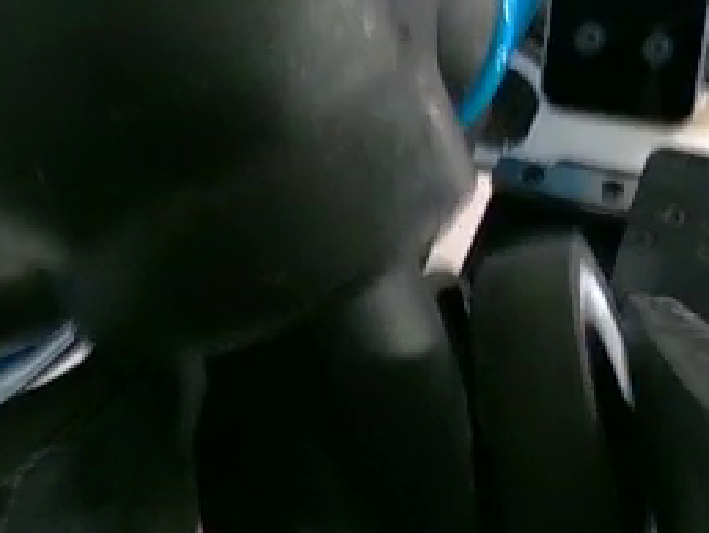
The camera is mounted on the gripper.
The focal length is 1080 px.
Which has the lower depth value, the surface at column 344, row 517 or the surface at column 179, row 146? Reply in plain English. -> From the camera's viewpoint, the closer of the surface at column 344, row 517 and the surface at column 179, row 146 is the surface at column 179, row 146.
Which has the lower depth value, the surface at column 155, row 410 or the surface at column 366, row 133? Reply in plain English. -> From the camera's viewpoint, the closer of the surface at column 155, row 410 and the surface at column 366, row 133 is the surface at column 366, row 133.
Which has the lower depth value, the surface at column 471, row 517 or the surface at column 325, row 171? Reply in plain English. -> From the camera's viewpoint, the closer of the surface at column 471, row 517 and the surface at column 325, row 171 is the surface at column 325, row 171.
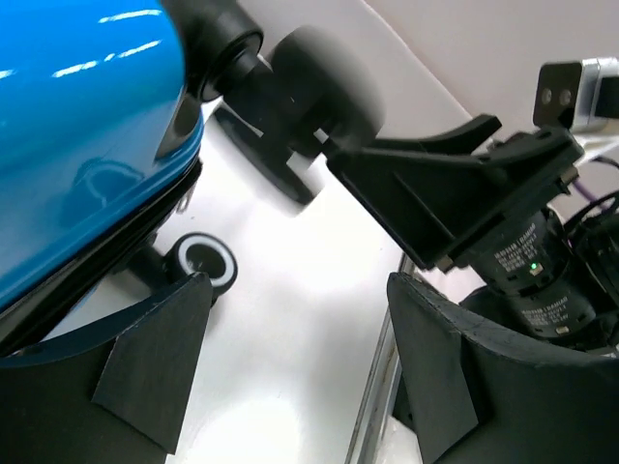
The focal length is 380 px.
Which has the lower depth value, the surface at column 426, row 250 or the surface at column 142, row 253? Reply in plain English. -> From the camera's viewpoint, the closer of the surface at column 426, row 250 and the surface at column 142, row 253 is the surface at column 426, row 250.
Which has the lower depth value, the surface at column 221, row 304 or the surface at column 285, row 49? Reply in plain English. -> From the camera's viewpoint, the closer of the surface at column 221, row 304 and the surface at column 285, row 49 is the surface at column 285, row 49.
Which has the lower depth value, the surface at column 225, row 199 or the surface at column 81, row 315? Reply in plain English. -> From the camera's viewpoint, the closer of the surface at column 225, row 199 and the surface at column 81, row 315 is the surface at column 81, row 315.
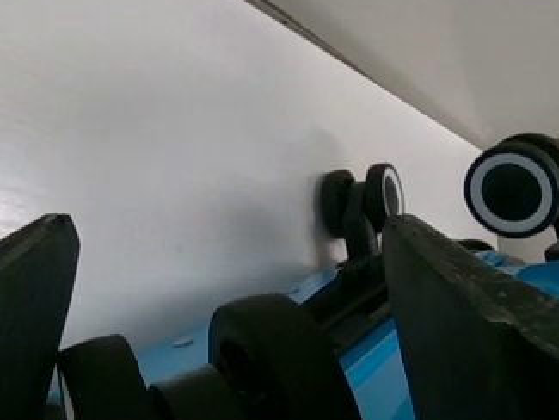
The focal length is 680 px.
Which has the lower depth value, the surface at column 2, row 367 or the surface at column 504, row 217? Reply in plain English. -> From the camera's viewpoint, the closer of the surface at column 2, row 367 and the surface at column 504, row 217 is the surface at column 2, row 367.
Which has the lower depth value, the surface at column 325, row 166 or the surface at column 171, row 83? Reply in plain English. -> From the camera's viewpoint, the closer of the surface at column 325, row 166 and the surface at column 171, row 83 is the surface at column 171, row 83.
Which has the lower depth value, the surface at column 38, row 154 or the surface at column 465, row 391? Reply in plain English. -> From the camera's viewpoint, the closer of the surface at column 38, row 154 and the surface at column 465, row 391 is the surface at column 465, row 391.
